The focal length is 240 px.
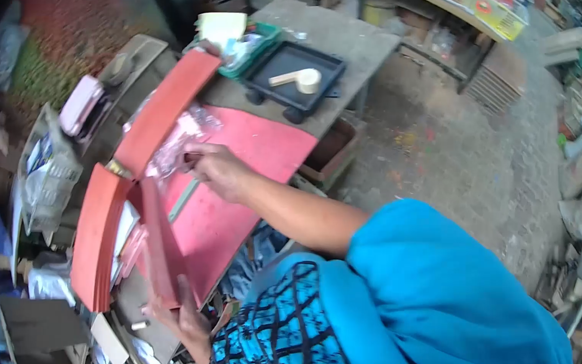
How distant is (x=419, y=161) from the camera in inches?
48.12

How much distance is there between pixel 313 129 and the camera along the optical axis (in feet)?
2.008

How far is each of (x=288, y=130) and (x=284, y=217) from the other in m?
0.371

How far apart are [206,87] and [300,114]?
0.422 metres

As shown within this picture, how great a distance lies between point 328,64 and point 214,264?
61.7cm

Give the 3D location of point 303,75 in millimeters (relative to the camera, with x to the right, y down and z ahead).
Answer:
(28, -289, 595)

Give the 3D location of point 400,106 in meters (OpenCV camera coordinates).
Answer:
(0.682, -0.494, 1.333)

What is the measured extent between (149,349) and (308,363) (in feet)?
2.398

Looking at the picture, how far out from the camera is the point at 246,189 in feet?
0.976

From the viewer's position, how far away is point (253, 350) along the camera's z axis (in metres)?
0.183

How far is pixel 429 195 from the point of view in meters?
1.165

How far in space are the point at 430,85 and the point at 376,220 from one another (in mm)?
1564

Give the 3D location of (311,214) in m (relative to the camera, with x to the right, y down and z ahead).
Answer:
(0.024, 0.039, 0.273)

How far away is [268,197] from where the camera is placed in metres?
0.290

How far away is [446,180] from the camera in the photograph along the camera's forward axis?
115.7 cm

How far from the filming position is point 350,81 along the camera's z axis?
0.648 meters

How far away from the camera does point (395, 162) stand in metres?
1.237
